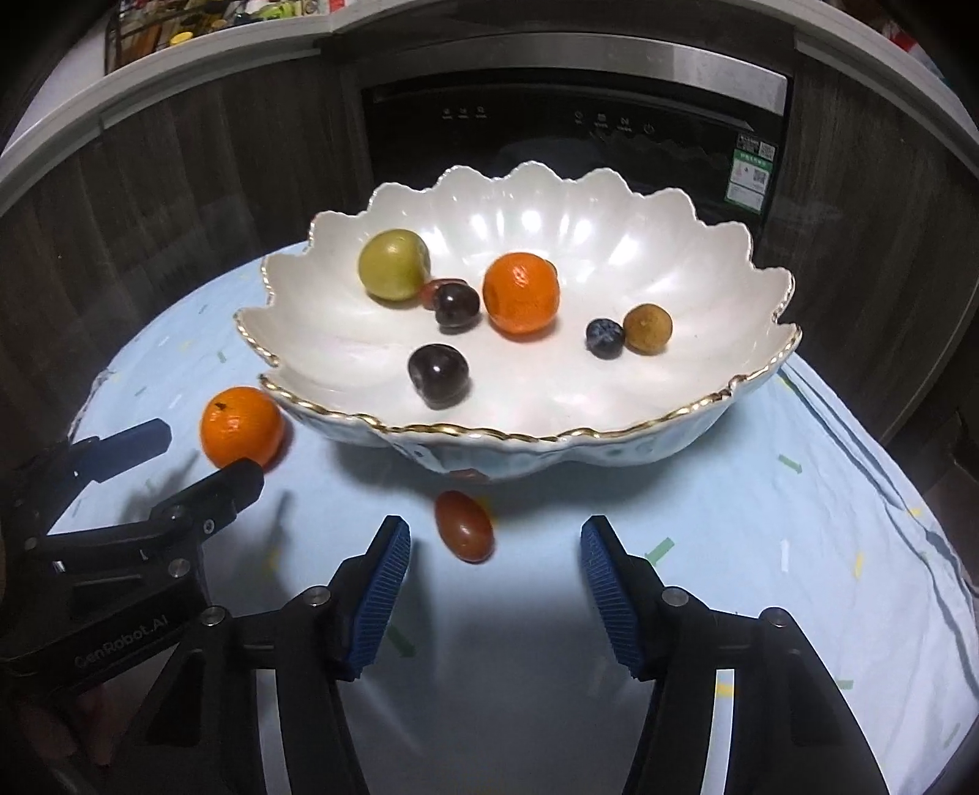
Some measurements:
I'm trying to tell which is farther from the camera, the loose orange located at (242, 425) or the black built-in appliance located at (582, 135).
the black built-in appliance
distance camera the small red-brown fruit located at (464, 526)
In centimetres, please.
about 13.1cm
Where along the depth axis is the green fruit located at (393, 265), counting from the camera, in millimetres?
about 209mm
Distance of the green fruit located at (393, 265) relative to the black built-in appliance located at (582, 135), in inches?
about 12.6in
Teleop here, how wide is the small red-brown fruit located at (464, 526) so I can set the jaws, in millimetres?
about 20mm
